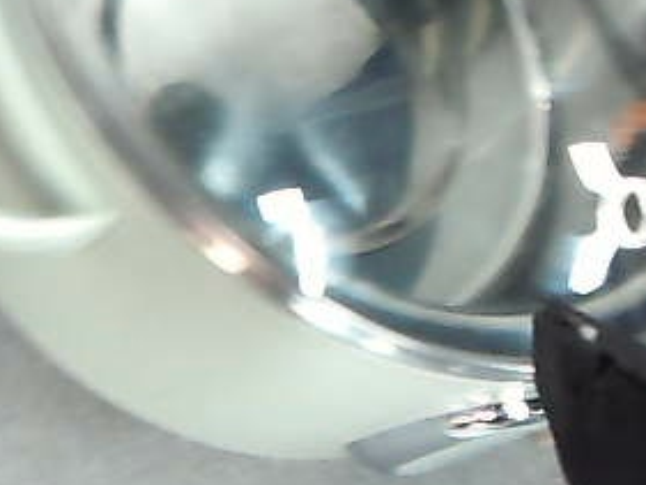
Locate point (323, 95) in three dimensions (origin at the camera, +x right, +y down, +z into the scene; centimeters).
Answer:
(0.0, -5.5, 39.1)

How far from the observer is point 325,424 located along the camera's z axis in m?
0.27

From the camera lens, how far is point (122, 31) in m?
0.36

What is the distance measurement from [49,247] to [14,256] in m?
0.05

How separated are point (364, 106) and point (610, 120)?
0.09 metres

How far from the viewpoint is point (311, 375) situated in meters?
0.24

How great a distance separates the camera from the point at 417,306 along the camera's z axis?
0.764ft

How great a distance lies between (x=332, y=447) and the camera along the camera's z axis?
0.29 meters

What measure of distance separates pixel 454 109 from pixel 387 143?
0.03 m

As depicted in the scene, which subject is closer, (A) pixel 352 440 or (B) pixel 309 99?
(A) pixel 352 440

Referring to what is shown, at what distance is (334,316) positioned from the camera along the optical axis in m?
0.22

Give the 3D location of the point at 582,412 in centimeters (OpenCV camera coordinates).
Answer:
(2.9, 1.9, 12.7)

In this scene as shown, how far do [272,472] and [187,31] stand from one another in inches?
6.16

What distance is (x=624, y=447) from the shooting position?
119 mm

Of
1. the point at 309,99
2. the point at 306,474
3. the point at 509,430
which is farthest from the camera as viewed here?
the point at 309,99

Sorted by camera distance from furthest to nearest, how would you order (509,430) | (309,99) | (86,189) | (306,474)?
(309,99) → (306,474) → (509,430) → (86,189)

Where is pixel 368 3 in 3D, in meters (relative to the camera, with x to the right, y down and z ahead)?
(0.018, -0.093, 0.406)

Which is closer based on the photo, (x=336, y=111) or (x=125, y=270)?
(x=125, y=270)

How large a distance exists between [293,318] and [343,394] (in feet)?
0.13

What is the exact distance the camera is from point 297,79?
0.39 metres

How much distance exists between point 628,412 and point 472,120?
281 mm

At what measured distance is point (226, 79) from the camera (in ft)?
1.23
